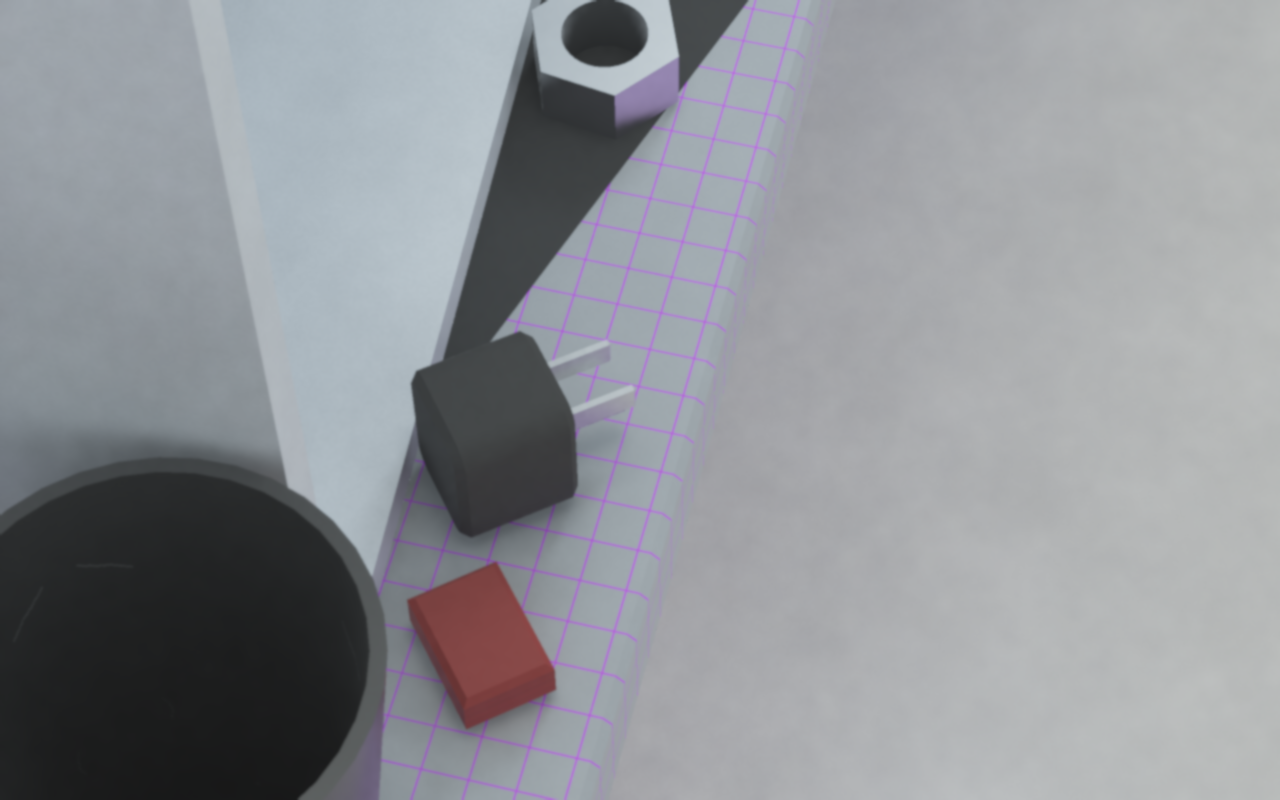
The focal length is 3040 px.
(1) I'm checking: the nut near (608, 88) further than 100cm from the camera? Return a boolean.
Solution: false
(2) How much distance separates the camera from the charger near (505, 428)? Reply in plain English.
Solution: The charger near (505, 428) has a depth from the camera of 62.7cm.
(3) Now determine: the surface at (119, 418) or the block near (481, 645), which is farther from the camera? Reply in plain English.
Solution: Of the surface at (119, 418) and the block near (481, 645), the one with the larger depth is the block near (481, 645).
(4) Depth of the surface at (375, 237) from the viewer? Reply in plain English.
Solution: The surface at (375, 237) appears at a camera distance of 68.3cm.
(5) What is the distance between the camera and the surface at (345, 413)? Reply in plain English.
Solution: The camera sees the surface at (345, 413) at a depth of 65.8cm.
